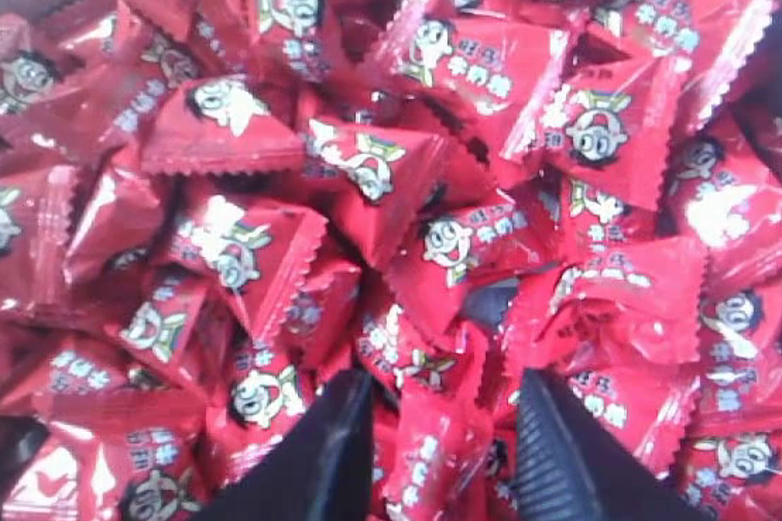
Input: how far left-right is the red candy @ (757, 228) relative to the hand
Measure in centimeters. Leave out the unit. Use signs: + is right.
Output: 6.5
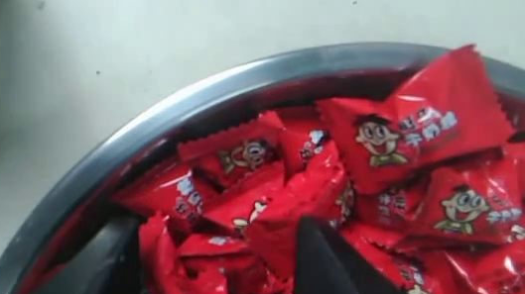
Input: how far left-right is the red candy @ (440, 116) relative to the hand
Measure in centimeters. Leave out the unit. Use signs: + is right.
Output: 5.6
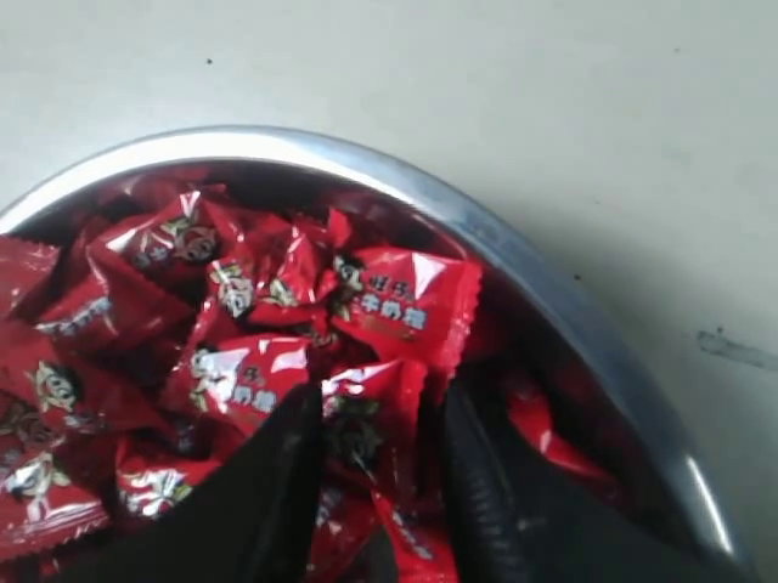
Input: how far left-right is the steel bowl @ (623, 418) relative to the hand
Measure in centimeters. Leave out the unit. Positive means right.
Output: 3.9
